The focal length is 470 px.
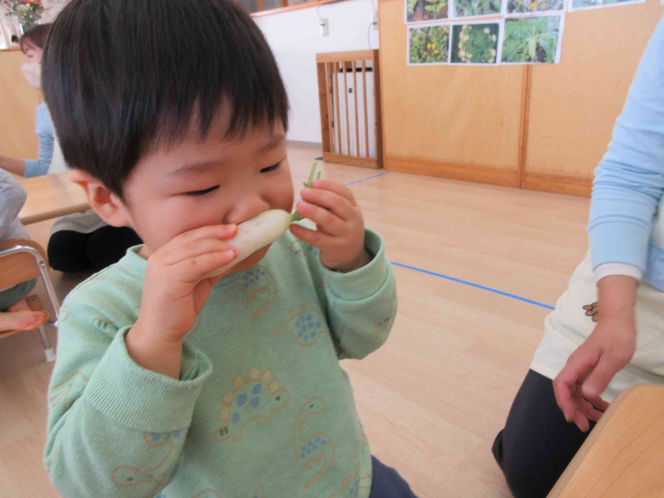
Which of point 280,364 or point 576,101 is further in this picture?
point 576,101

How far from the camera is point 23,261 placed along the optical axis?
4.58 ft

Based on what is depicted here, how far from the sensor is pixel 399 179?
3264mm

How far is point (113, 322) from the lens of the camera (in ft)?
1.75

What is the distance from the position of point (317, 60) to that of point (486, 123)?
5.20 feet

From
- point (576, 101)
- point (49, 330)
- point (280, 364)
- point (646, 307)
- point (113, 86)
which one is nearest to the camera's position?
point (113, 86)

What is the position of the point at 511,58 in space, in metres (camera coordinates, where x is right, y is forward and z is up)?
(1.00, 2.64, 1.06)

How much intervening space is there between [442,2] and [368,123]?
103cm

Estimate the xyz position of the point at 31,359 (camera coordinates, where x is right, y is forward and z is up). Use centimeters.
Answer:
(-103, 162, -38)

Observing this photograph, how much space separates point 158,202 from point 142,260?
0.12 metres

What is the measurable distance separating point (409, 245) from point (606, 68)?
4.38ft

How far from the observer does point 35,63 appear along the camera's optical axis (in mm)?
1950

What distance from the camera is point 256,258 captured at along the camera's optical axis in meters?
0.58

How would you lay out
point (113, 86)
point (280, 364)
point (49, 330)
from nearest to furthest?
point (113, 86), point (280, 364), point (49, 330)

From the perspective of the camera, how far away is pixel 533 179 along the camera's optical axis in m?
2.77

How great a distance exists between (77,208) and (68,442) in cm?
124

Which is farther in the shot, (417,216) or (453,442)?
(417,216)

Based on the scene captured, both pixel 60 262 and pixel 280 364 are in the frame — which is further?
pixel 60 262

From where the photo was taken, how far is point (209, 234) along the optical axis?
0.48m

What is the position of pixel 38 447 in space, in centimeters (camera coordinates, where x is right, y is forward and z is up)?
(-76, 123, -52)

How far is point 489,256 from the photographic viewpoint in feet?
6.54

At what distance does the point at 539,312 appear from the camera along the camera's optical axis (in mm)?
1569

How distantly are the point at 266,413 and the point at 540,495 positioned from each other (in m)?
0.64
